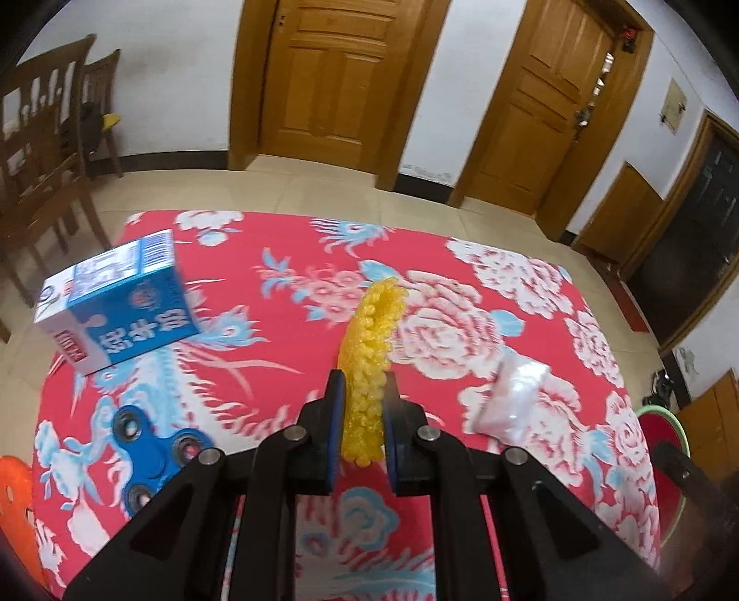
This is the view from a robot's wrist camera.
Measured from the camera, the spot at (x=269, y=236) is 0.251 meters away.
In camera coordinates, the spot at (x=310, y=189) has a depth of 1.396 meters.
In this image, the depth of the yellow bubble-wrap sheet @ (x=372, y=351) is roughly 0.113 meters.
